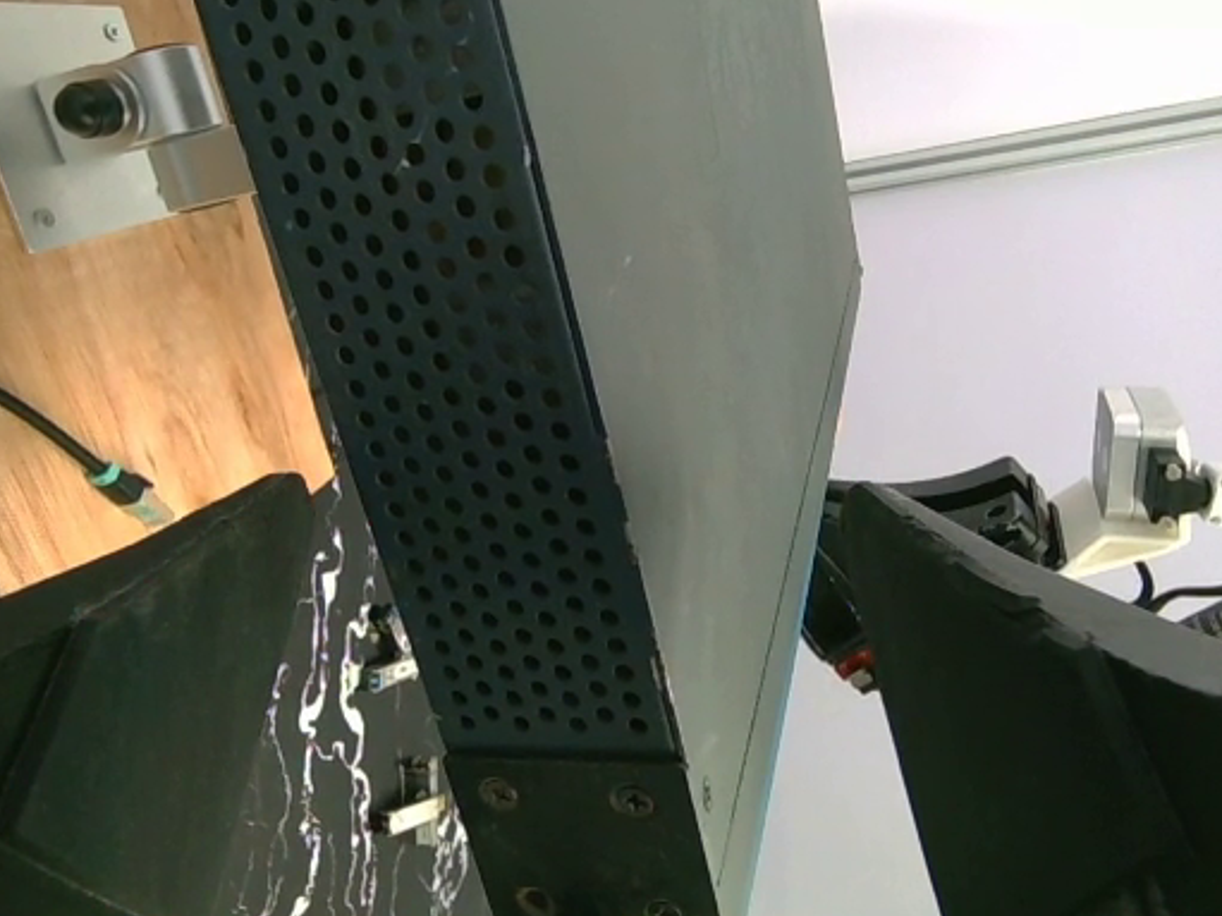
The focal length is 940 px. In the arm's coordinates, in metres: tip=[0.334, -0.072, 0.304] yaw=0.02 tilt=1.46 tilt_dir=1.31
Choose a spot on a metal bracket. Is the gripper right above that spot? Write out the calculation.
Metal bracket: at (108, 135)
Where the gripper would land: (575, 502)
Gap right in the picture ≈ 0.088 m (measured in the arm's xy plane; from this camera angle, the point appears left of the landing spot)
Gap up in the picture ≈ 0.202 m
Picture right, in the arm's axes = (cos(yaw), sin(yaw)) = (cos(0.02), sin(0.02)) = (1.000, 0.020)
Picture up, in the arm's axes = (-sin(yaw), cos(yaw)) = (-0.020, 1.000)
Move = gap right × picture right + gap up × picture up = 0.088 × (1.000, 0.020) + 0.202 × (-0.020, 1.000) = (0.084, 0.204) m
New position = tip + move = (0.334, -0.072) + (0.084, 0.204) = (0.418, 0.132) m
Distance to move = √(0.084² + 0.204²) = 0.221 m
Lined up (within 0.02 m)? 0.221 ≥ 0.02, so no
